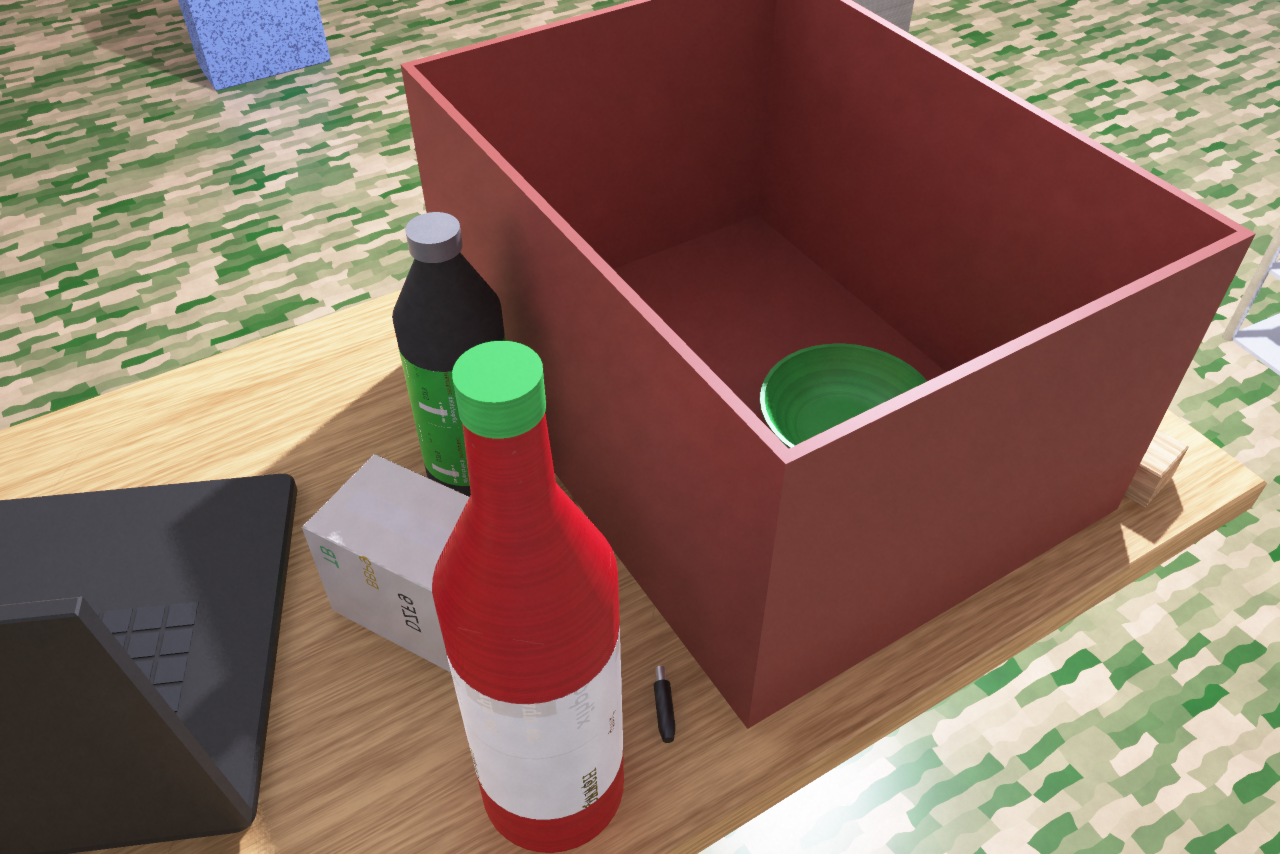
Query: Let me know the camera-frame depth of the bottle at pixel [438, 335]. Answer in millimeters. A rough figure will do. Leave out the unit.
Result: 605
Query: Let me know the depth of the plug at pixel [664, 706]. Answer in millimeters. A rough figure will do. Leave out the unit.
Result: 588
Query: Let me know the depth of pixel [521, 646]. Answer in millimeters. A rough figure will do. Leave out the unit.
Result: 406
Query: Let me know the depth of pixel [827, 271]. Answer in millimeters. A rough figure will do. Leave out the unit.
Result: 868
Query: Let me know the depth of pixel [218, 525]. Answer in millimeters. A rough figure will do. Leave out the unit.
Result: 676
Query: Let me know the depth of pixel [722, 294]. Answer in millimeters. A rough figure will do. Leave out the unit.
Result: 851
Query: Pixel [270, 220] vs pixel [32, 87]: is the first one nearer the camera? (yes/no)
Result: yes
